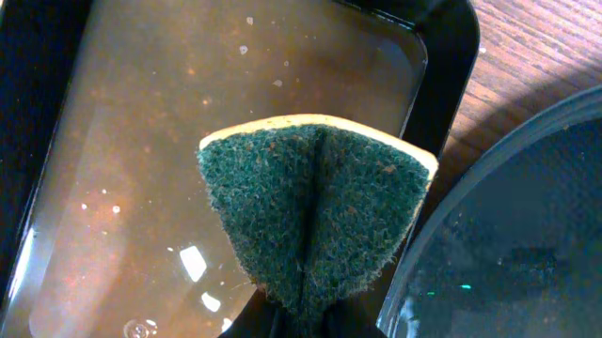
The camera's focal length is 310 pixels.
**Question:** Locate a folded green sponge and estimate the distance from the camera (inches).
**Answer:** (315,207), 3 inches

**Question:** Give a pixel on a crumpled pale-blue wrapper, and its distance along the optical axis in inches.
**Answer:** This image doesn't seem to have a crumpled pale-blue wrapper in it.

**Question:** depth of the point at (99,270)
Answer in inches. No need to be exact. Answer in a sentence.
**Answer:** The distance between the lens and the point at (99,270) is 6 inches.

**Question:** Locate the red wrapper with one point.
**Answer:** I can't spot any red wrapper.

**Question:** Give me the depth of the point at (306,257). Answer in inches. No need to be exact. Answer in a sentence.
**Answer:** The range from the camera to the point at (306,257) is 3 inches.

